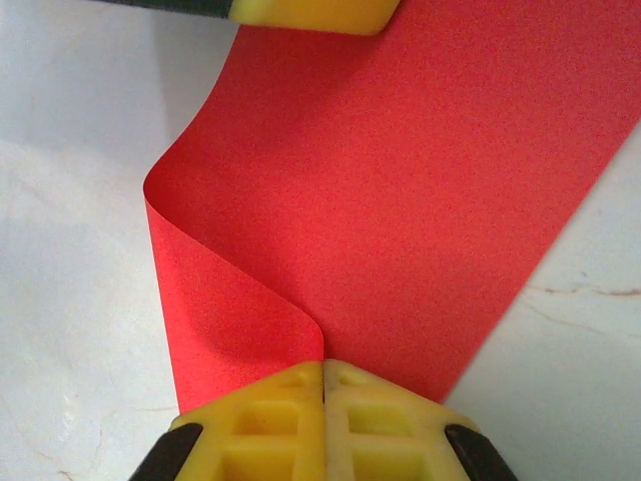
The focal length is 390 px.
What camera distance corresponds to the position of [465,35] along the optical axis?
8.0 centimetres

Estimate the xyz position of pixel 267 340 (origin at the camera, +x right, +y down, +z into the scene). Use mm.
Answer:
(-13, 26, 102)

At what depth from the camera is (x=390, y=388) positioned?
0.076 m

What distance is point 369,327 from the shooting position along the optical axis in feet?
0.292

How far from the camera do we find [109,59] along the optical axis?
15.2cm

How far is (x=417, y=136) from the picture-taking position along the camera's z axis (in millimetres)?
86

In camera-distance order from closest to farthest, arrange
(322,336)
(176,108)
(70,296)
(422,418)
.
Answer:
(422,418) → (322,336) → (176,108) → (70,296)

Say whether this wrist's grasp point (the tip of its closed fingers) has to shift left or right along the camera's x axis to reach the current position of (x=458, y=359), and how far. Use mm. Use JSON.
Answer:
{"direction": "right", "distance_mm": 27}

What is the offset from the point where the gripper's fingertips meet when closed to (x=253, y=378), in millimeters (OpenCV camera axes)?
(-18, 3, 10)

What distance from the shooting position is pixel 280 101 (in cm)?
10.6

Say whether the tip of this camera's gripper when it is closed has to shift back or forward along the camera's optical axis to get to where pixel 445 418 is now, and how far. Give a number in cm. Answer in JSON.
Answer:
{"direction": "back", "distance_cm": 2.9}

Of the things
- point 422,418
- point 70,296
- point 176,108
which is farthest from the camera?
point 70,296

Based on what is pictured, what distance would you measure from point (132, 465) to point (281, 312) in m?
0.095

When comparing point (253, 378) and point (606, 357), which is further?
point (253, 378)

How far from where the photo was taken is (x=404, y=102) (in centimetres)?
8.7

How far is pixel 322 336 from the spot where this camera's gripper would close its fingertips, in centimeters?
1.1

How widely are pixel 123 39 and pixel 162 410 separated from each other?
135 millimetres

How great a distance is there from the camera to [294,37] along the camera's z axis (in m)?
0.103

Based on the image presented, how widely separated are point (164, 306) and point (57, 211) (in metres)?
0.089

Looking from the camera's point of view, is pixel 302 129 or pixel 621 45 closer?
pixel 621 45

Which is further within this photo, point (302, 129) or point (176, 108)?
point (176, 108)

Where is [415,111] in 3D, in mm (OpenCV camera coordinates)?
(21, -28, 86)

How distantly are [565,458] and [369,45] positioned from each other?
9.4cm

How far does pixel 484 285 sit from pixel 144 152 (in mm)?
119

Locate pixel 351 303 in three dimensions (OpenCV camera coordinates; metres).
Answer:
(0.008, 0.014, 0.091)

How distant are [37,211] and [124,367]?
0.094m

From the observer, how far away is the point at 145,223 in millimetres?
138
